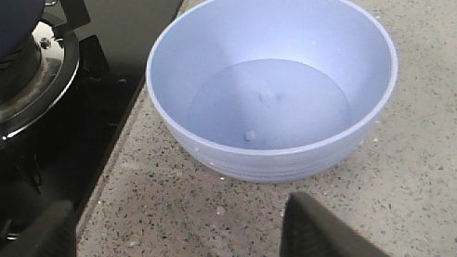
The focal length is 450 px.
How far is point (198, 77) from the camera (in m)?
0.340
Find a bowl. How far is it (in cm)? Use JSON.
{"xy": [271, 79], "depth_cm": 34.5}
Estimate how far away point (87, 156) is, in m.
0.337
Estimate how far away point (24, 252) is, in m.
0.086
